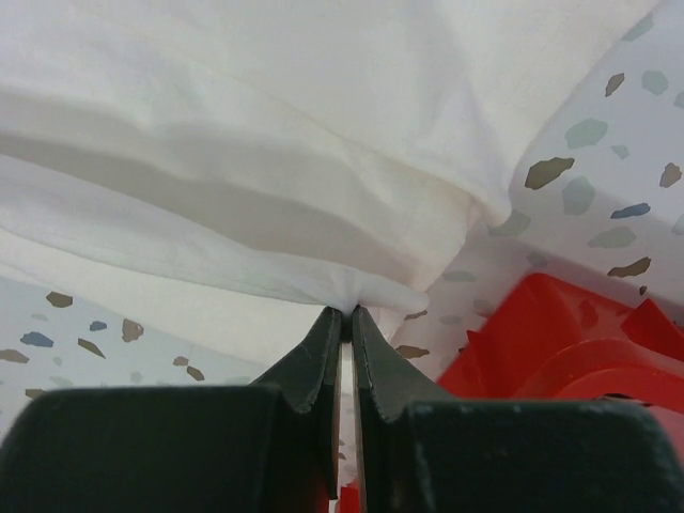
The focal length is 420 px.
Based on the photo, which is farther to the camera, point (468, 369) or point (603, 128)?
point (468, 369)

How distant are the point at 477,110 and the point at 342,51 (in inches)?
2.15

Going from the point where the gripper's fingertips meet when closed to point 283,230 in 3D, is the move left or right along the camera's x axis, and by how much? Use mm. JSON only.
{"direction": "left", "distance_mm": 29}

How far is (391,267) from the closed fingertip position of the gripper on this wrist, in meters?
0.06

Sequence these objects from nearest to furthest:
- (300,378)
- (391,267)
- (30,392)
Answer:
(300,378)
(391,267)
(30,392)

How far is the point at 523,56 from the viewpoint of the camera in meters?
0.15

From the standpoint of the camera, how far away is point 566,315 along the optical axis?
6.83 inches

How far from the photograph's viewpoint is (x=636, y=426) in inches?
1.28

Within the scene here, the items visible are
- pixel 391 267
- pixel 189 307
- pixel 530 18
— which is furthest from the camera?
pixel 189 307

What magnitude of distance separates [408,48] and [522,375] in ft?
0.44

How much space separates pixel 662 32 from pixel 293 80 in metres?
0.13

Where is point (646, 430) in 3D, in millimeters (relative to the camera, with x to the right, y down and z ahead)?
(23, 13, 33)

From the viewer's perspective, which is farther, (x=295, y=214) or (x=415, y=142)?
(x=295, y=214)

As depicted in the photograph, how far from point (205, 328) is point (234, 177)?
91mm

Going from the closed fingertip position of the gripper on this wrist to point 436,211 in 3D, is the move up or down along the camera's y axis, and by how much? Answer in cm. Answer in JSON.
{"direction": "up", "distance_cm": 4.1}

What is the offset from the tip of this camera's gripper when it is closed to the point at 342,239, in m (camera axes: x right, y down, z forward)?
(-0.002, -0.029, 0.044)

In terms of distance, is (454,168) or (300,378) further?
(454,168)

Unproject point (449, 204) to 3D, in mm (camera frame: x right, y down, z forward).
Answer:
(43, -25, 183)

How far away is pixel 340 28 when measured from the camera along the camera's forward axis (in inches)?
5.83

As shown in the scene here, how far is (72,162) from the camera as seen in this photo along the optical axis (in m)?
0.18

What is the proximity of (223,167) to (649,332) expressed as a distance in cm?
20.5

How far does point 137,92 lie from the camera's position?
162 mm

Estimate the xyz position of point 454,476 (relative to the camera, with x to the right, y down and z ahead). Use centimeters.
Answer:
(0.7, 1.5, 3.0)

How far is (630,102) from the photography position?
15.9 cm

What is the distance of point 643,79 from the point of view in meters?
0.15

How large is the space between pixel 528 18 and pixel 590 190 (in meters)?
0.08

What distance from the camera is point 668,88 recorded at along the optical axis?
155 millimetres
